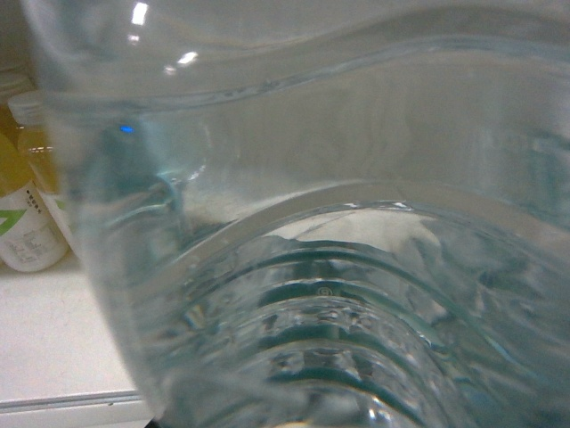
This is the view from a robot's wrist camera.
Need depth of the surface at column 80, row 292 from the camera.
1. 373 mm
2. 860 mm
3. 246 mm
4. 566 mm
1. 373 mm
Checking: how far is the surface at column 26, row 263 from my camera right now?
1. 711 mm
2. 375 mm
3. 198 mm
2. 375 mm
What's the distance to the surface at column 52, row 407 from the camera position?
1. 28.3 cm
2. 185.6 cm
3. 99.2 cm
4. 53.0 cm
1. 28.3 cm
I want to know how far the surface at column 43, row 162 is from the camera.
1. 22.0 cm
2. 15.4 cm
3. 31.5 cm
3. 31.5 cm
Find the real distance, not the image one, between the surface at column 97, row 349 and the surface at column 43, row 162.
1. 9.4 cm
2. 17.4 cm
2. 17.4 cm
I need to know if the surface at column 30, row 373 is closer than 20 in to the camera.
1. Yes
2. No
1. Yes
